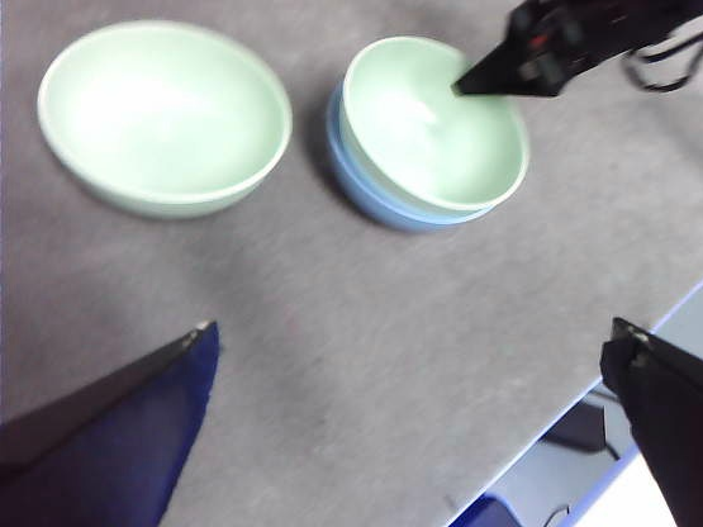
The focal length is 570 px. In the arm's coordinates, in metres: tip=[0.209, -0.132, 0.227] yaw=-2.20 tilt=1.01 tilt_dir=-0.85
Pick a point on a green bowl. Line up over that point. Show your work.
Green bowl: at (167, 115)
Spot straight below the gripper: (279, 506)
Offset right in the picture ≈ -0.110 m
Offset up in the picture ≈ 0.236 m
Picture right, in the arm's axes = (cos(yaw), sin(yaw)) = (cos(-2.20), sin(-2.20)) = (-0.589, -0.808)
Picture up, in the arm's axes = (-sin(yaw), cos(yaw)) = (0.808, -0.589)
Move = offset right · picture right + offset up · picture up = -0.110 · (-0.589, -0.808) + 0.236 · (0.808, -0.589) = (0.255, -0.050) m
Target = tip + move = (0.209, -0.132) + (0.255, -0.050) = (0.464, -0.182) m
Distance to move = √(0.255² + (-0.050)²) = 0.260 m
Lined up to begin with (within 0.02 m)? 0.260 ≥ 0.02, so no
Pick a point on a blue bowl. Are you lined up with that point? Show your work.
Blue bowl: at (370, 198)
Spot straight below the gripper: (279, 506)
Offset right in the picture ≈ 0.030 m
Offset up in the picture ≈ 0.183 m
Picture right, in the arm's axes = (cos(yaw), sin(yaw)) = (cos(-2.20), sin(-2.20)) = (-0.589, -0.808)
Picture up, in the arm's axes = (-sin(yaw), cos(yaw)) = (0.808, -0.589)
Move = offset right · picture right + offset up · picture up = 0.030 · (-0.589, -0.808) + 0.183 · (0.808, -0.589) = (0.130, -0.132) m
Target = tip + move = (0.209, -0.132) + (0.130, -0.132) = (0.339, -0.264) m
Distance to move = √(0.130² + (-0.132)²) = 0.185 m
Lined up (within 0.02 m)? 0.185 ≥ 0.02, so no
